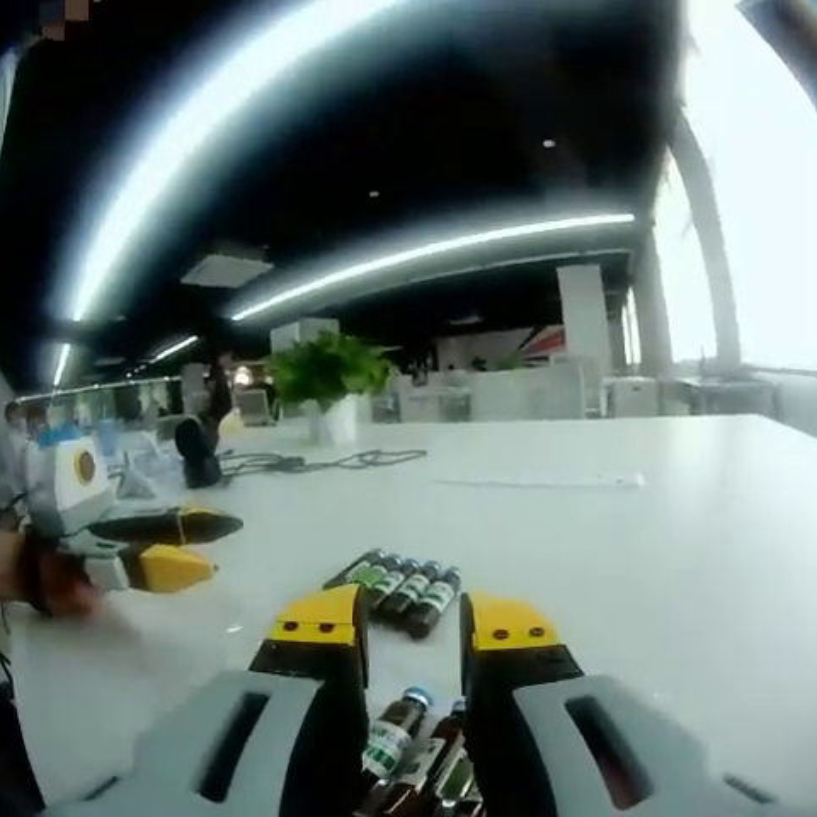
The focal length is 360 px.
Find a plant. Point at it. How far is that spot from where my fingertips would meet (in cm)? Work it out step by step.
Where the fingertips would meet: pixel (456, 565), depth ≈ 12.8 cm
Plant: pixel (332, 366), depth ≈ 90.6 cm
Forward = object depth - fingertip depth = 90.6 - 12.8 = 77.8 cm
Right of the fingertips ≈ -25.5 cm
Down from the fingertips ≈ -18.7 cm
Total distance = sqrt(forward^2 + right^2 + down^2) = sqrt(77.8^2 + (-25.5)^2 + (-18.7)^2) = 84.0 cm
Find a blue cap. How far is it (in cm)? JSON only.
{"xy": [416, 693], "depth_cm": 13.3}
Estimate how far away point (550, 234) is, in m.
3.675
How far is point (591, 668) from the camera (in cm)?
14.5
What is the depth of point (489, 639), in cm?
7.7
